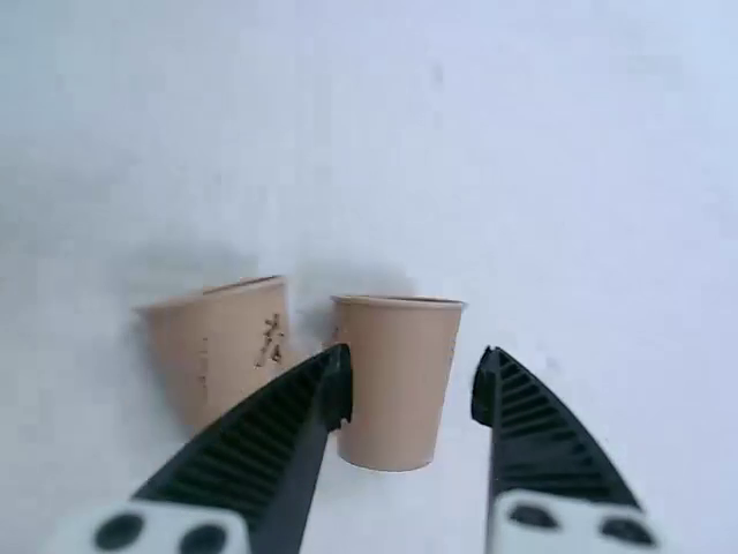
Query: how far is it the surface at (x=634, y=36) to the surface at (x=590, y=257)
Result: 192 mm
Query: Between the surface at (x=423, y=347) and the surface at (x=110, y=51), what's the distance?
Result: 254 mm
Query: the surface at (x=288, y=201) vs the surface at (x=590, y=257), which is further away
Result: The surface at (x=590, y=257)
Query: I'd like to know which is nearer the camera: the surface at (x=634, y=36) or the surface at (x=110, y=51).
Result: The surface at (x=110, y=51)
